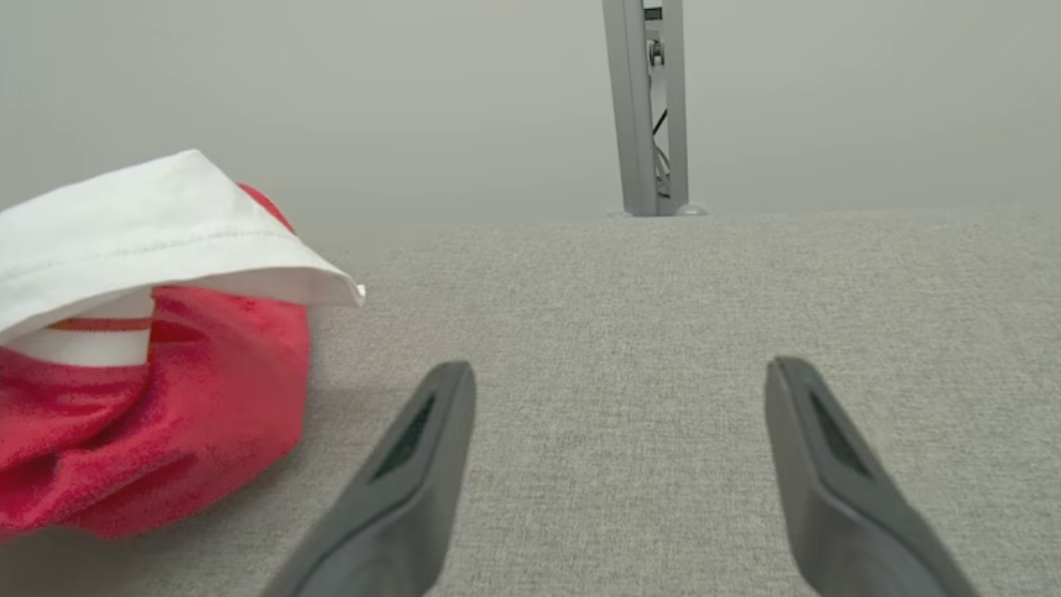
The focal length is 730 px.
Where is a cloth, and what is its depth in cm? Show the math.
Location: (138, 414)
Endpoints: (24, 205), (152, 527)
Span in pixels = √((152 − 24)² + (527 − 205)²) = 347 px
Actual span ≈ 9.7 cm
Distance = focal length × actual span / span in pixels = 730 × 9.7 / 347 = 20.4 cm
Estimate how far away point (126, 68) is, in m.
0.700
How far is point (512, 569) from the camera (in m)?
0.209
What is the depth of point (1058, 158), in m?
0.643
